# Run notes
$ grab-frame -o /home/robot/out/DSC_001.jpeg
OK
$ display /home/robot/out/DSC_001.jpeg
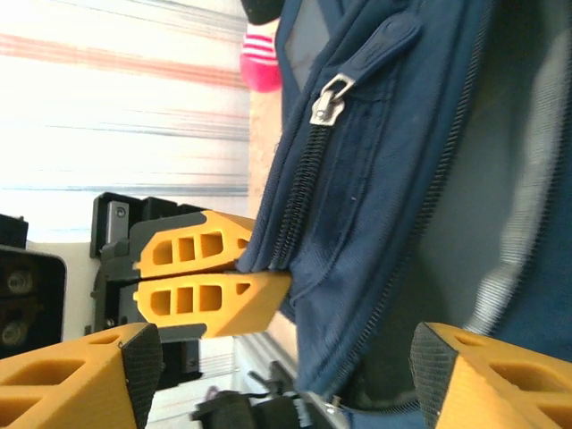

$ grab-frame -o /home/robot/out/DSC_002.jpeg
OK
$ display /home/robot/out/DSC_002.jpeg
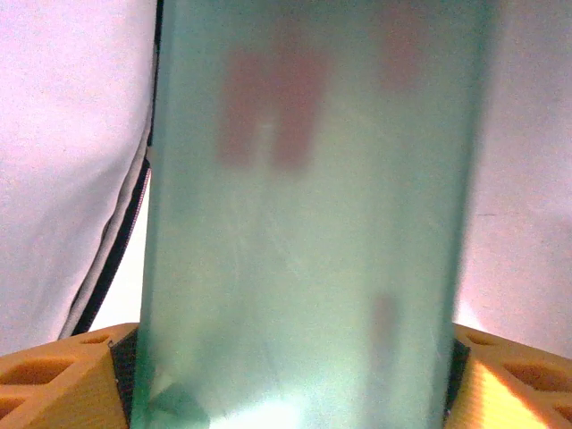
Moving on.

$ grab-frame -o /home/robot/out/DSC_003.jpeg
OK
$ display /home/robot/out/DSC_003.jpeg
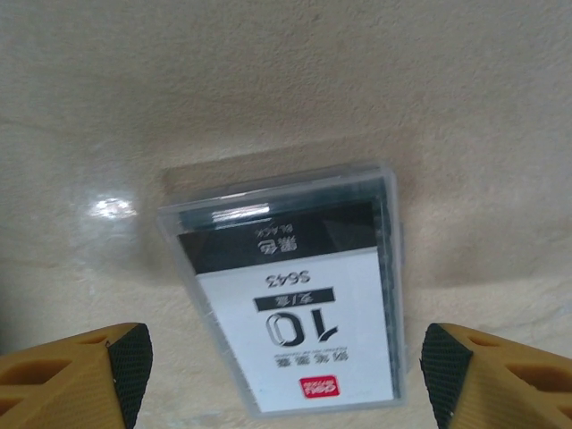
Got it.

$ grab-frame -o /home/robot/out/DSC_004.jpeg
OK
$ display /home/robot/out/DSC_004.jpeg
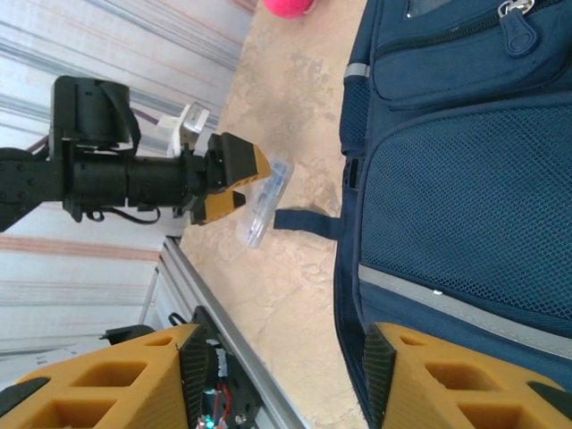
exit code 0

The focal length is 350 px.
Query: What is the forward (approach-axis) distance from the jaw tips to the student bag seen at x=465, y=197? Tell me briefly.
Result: 101 millimeters forward.
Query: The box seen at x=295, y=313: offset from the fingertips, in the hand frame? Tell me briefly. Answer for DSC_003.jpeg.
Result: Head 2 millimeters right, 6 millimeters up and 4 millimeters forward.
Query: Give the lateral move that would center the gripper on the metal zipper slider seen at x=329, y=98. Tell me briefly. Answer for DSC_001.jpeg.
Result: About 14 millimeters right.
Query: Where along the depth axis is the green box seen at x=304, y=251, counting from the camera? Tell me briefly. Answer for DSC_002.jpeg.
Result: About 71 millimeters from the camera.
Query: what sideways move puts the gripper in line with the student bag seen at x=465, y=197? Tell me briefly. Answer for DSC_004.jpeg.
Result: I'd say 93 millimeters right.
